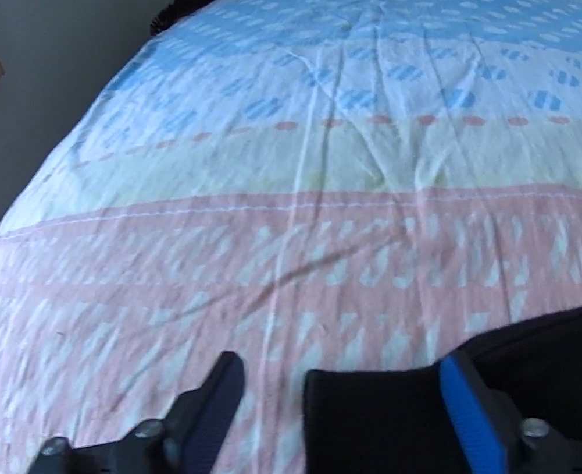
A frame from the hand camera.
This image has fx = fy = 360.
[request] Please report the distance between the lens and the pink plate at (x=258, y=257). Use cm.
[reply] can't see any pink plate
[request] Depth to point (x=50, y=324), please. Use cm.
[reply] approximately 15.2cm
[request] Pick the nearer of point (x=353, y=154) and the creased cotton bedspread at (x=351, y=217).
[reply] the creased cotton bedspread at (x=351, y=217)
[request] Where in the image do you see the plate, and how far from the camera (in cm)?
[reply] plate not visible
